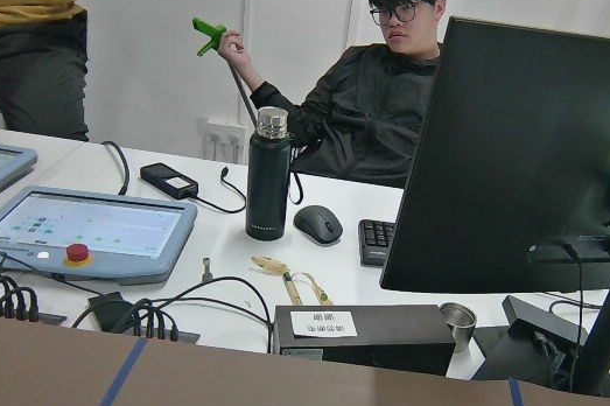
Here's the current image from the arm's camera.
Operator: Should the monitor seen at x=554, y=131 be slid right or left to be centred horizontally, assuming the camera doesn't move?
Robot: left
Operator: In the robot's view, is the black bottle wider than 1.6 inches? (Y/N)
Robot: Y.
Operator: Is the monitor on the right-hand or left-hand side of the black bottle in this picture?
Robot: right
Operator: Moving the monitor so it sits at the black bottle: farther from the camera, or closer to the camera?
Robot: farther
